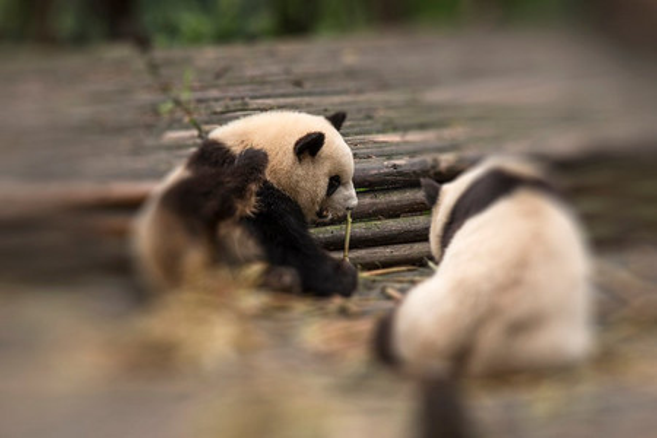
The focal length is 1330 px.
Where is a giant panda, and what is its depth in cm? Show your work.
Location: (253, 205)
Opposite edges: (136, 254), (352, 164)
Span in pixels = sqrt((352 - 136)^2 + (254 - 164)^2) = 234 px
Real span ≈ 75.0 cm
Depth = focal length * real span / span in pixels = 1330 * 75.0 / 234 = 426.3 cm
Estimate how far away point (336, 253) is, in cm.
433.6
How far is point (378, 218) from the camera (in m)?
4.212
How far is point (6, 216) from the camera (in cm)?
309.0
